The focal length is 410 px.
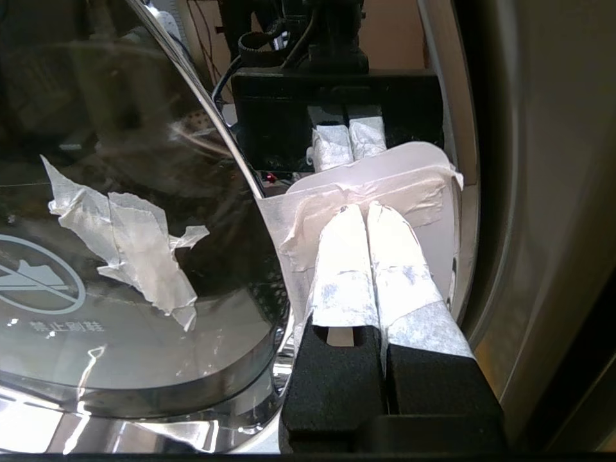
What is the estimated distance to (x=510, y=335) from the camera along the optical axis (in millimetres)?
166

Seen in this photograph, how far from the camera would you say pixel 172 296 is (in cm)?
20.4

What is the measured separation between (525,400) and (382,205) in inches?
6.69

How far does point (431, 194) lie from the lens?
117 mm

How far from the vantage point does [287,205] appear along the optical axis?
0.389 feet

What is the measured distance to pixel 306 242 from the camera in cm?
12.4

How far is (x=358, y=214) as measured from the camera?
0.112 m

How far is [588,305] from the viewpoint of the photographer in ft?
0.540

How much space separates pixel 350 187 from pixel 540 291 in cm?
8.7

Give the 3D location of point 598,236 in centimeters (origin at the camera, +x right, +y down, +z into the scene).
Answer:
(9.7, 0.2, 13.2)

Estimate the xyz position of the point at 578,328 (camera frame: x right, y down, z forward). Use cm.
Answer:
(12.1, 4.4, 17.8)

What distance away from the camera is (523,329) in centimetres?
16.2

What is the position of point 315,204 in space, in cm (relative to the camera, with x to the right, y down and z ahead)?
(0.2, -0.7, 11.6)

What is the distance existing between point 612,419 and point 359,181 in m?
0.208

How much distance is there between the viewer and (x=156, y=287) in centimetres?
19.5
